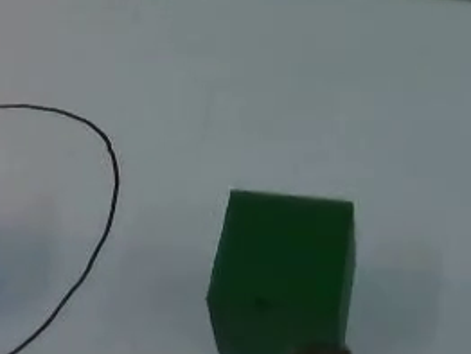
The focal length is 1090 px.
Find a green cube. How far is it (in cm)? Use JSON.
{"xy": [281, 274], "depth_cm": 40.9}
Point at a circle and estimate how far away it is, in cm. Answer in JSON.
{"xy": [106, 182], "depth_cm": 49.6}
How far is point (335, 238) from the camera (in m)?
0.419
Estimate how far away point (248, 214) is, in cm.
42.4
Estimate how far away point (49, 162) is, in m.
0.502
